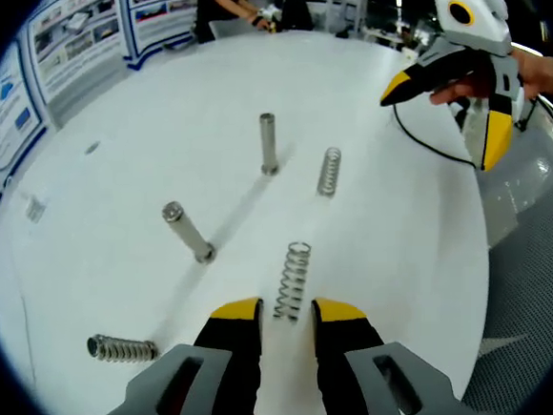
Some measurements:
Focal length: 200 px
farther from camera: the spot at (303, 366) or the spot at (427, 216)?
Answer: The spot at (427, 216).
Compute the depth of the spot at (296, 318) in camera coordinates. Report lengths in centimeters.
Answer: Close to 11.4 cm.
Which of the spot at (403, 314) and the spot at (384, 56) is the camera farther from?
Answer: The more distant is the spot at (384, 56).
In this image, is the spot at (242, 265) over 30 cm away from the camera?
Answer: Nope
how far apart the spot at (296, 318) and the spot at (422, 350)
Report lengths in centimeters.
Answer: 10.0 cm
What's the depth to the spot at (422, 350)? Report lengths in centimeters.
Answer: About 8.8 cm.
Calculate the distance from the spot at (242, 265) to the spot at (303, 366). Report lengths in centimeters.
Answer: That's roughly 8.0 cm.
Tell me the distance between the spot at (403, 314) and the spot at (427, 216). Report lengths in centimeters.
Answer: They're about 9.8 cm apart.
